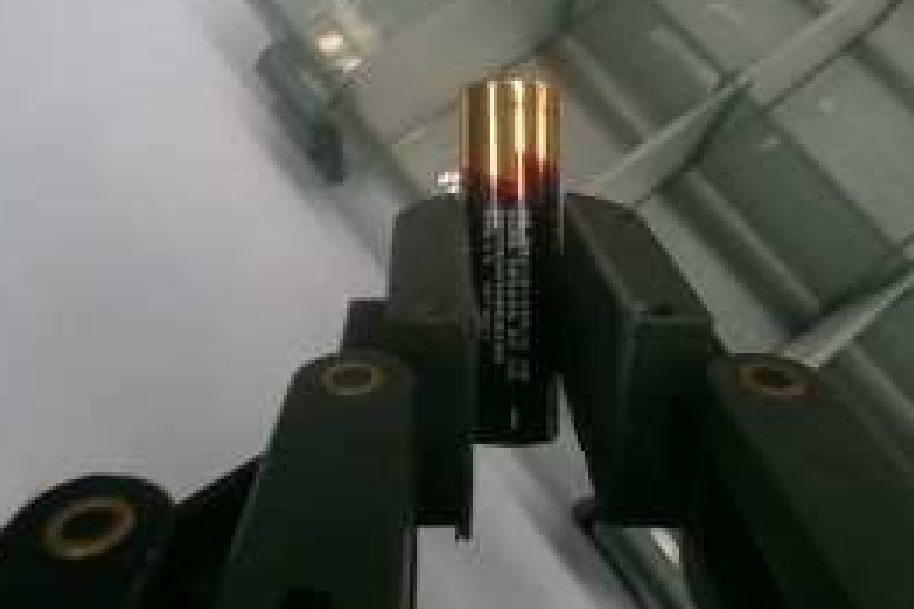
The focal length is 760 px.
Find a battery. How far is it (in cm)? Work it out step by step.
Position in the image: (506, 271)
Edges: (511, 78), (511, 446)
Apparent size = 446 - 78 = 368 px
Real size: about 4.4 cm
Distance from the camera = focal length * real size / apparent size = 760 * 4.4 / 368 = 9.1 cm
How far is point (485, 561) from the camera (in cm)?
16.4
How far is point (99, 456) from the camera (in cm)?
17.4
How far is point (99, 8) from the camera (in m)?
0.213
